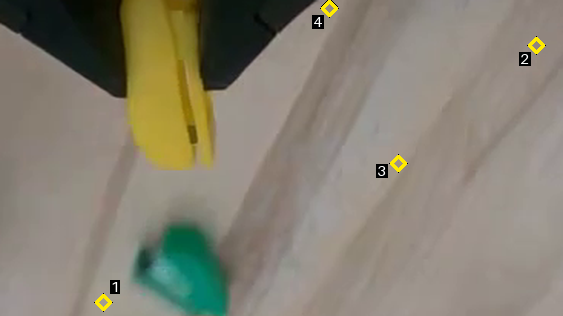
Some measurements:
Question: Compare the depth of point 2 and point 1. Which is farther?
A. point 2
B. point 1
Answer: B. point 1

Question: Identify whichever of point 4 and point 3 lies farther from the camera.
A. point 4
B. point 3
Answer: B. point 3

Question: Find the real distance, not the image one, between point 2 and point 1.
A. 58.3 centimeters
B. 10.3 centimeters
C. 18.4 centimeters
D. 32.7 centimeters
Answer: C. 18.4 centimeters

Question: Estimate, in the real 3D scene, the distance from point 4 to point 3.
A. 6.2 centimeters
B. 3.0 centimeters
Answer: A. 6.2 centimeters

